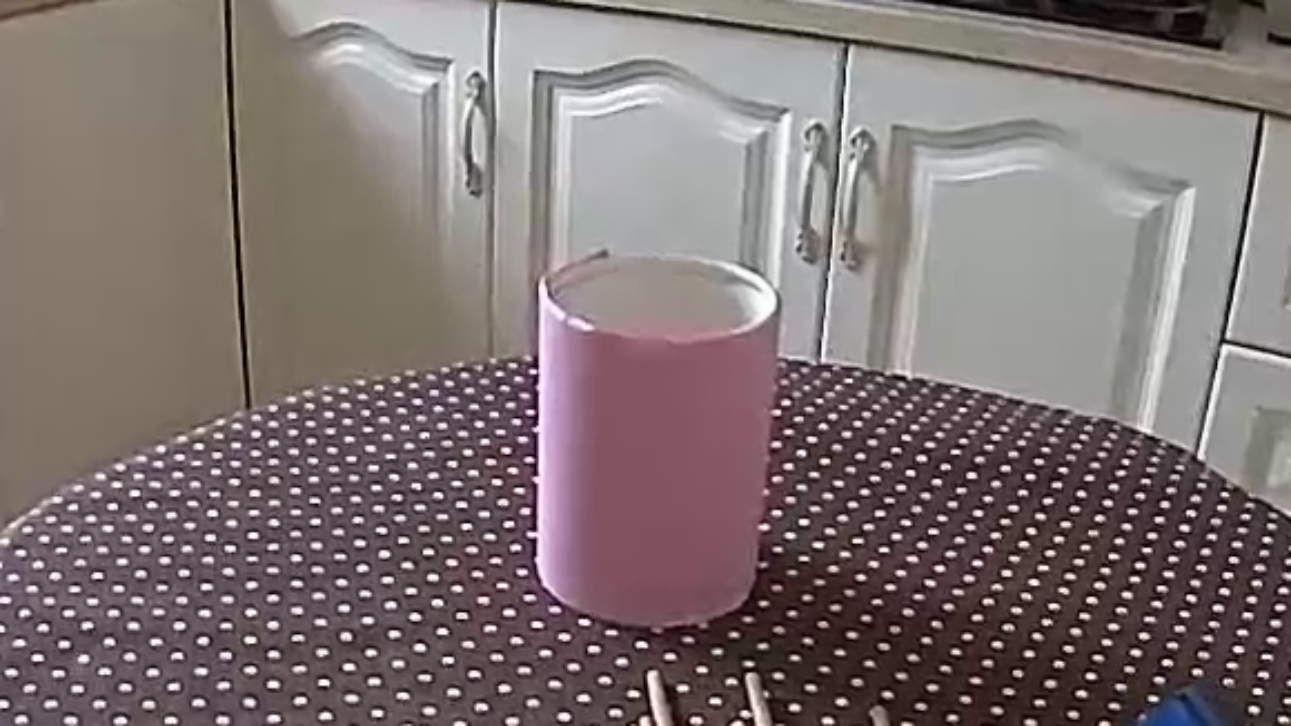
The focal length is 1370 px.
From the camera, how far is the brown polka-dot tablecloth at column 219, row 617, in mm? -> Approximately 470 millimetres
Determine the physical width of the pink cylindrical holder. (Unit: mm) -> Approximately 80 millimetres
distance camera the pink cylindrical holder
(Unit: mm) -> Approximately 448 millimetres
What's the overall length of the pink cylindrical holder, in mm? -> Approximately 134 millimetres
